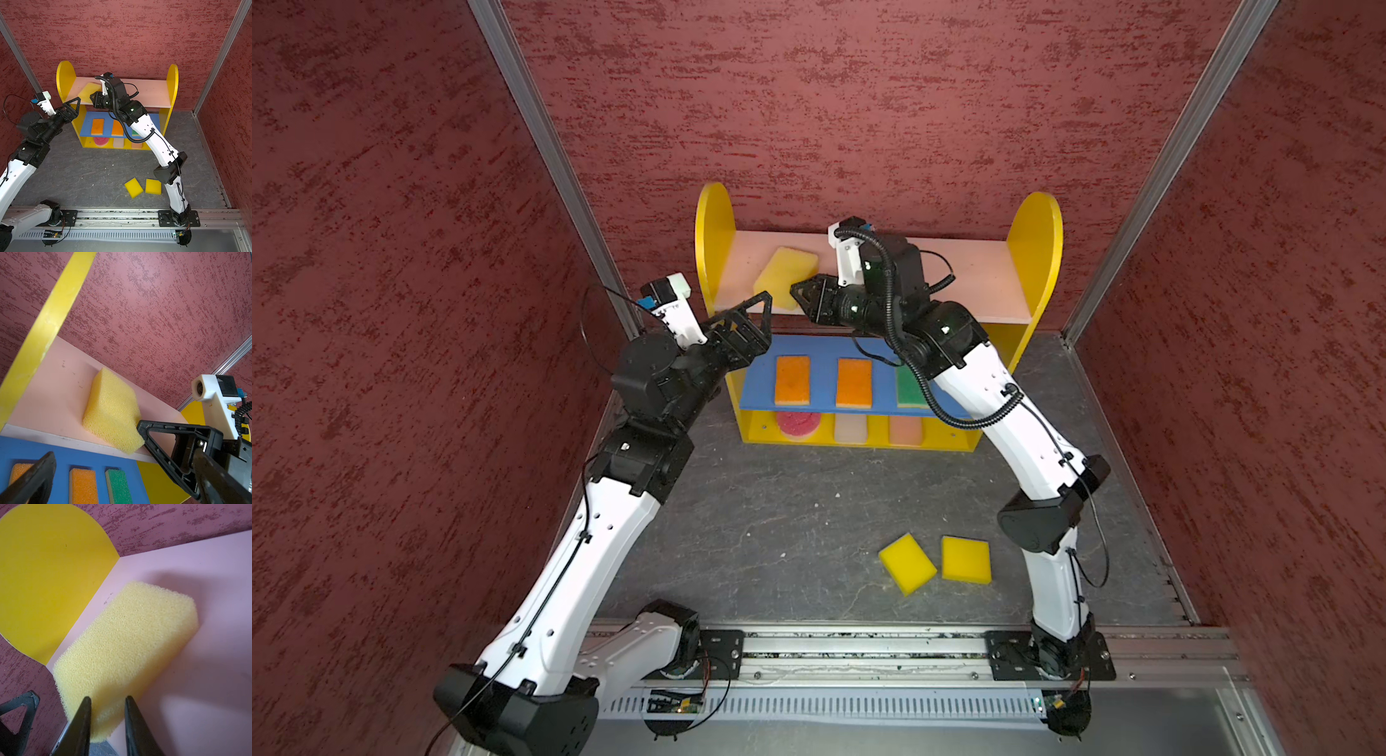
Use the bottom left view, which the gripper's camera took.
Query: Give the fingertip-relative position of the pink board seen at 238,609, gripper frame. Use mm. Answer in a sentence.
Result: Relative to the gripper's fingertips, the pink board seen at 238,609 is positioned 93 millimetres to the right, 50 millimetres up and 31 millimetres forward.
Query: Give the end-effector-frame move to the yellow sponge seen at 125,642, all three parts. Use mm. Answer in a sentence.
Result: The arm brings its fingertips to the yellow sponge seen at 125,642 by translating the gripper 15 millimetres to the right, 28 millimetres up and 25 millimetres forward.
